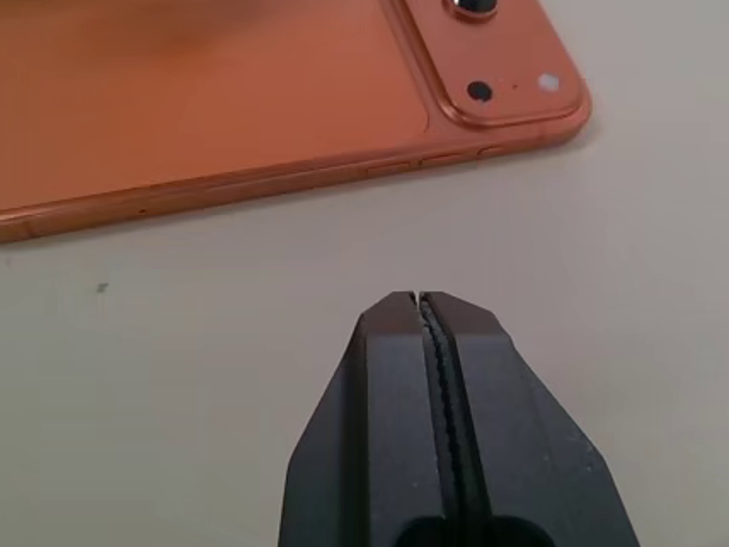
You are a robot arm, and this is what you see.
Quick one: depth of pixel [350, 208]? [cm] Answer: 17.0 centimeters
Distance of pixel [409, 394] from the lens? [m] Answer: 0.070 meters
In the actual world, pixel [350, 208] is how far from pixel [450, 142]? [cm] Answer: 3.2 centimeters
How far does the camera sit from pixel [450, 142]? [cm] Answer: 17.4 centimeters
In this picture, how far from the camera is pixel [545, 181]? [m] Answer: 0.185 meters
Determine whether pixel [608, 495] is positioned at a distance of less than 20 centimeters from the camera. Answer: Yes
